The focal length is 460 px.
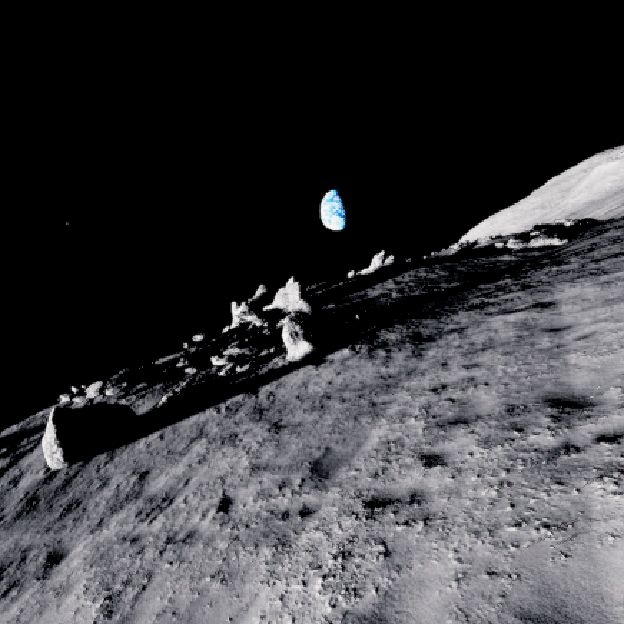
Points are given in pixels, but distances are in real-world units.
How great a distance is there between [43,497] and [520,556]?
1451cm

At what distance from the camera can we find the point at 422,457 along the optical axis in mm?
6490

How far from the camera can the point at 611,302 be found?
31.2 feet

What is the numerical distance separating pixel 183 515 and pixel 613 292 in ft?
34.3

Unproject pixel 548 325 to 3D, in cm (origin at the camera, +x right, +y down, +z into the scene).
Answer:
(534, 36, 1024)

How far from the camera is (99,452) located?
51.7 feet

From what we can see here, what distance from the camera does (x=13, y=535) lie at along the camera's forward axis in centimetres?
1184

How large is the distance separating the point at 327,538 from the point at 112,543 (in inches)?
227

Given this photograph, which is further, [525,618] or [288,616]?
[288,616]

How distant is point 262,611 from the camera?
4.73 meters

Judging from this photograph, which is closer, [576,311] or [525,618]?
[525,618]

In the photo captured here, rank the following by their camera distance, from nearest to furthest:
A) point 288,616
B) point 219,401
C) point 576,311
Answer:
point 288,616 → point 576,311 → point 219,401

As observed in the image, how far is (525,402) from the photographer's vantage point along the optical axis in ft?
21.6

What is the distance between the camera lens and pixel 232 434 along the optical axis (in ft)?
41.5

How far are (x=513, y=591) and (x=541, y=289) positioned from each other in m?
13.3

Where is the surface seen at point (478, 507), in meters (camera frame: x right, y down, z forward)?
(1.72, 2.04, 4.56)

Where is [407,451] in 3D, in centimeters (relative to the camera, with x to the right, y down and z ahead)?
(149, 221, 698)

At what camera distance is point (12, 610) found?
8.06 m

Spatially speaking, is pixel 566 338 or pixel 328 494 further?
pixel 566 338

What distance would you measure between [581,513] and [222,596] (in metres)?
4.20

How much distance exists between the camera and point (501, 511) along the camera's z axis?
14.1ft

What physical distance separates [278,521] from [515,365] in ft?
16.9

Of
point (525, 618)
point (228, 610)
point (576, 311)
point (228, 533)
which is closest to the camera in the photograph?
point (525, 618)
